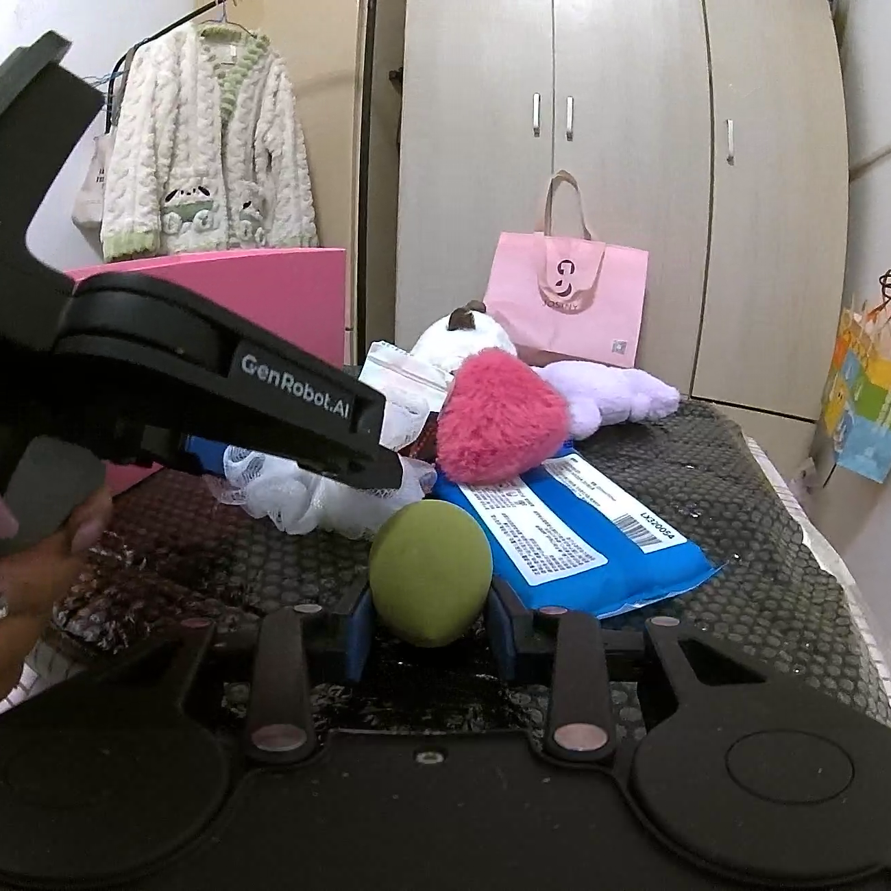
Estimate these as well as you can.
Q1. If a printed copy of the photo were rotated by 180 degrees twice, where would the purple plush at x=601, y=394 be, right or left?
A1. Right

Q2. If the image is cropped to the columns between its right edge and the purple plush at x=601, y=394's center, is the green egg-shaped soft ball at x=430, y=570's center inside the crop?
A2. No

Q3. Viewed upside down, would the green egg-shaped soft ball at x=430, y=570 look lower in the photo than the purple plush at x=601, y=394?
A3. No

